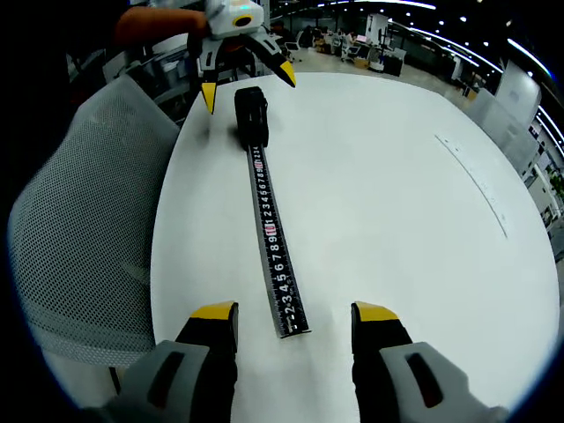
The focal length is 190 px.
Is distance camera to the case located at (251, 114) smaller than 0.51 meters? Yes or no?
yes
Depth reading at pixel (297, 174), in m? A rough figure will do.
It's 0.24 meters away.
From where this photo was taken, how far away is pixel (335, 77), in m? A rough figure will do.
I'd estimate 0.51 meters.
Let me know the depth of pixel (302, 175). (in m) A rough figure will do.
0.24 meters, roughly.
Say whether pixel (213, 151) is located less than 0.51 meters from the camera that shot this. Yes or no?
yes
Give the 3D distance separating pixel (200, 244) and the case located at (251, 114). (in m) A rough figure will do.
Looks like 0.19 meters.
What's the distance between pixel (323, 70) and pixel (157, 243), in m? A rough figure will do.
Best guess: 3.63 meters.
